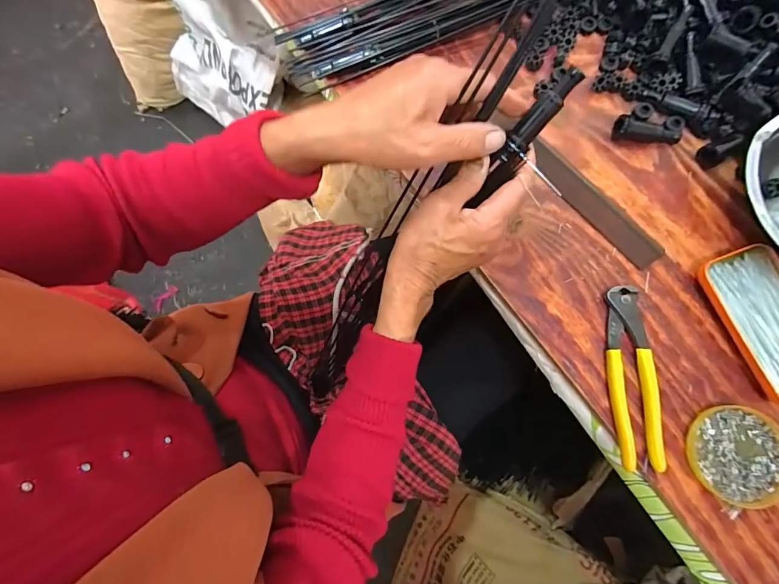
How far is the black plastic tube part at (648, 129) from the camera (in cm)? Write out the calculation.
Edges: (614, 122), (683, 128)
Actual size parallel to the image plane: about 7.4 cm
Apparent size = sqrt((683 - 614)^2 + (128 - 122)^2) = 69 px
Focal length: about 400 px
Depth = focal length * actual size / apparent size = 400 * 7.4 / 69 = 42.9 cm
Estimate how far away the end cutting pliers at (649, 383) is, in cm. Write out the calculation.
Edges: (631, 286), (655, 472)
Actual size parallel to the image plane: about 17.4 cm
Apparent size = sqrt((655 - 631)^2 + (472 - 286)^2) = 188 px
Depth = focal length * actual size / apparent size = 400 * 17.4 / 188 = 37.0 cm
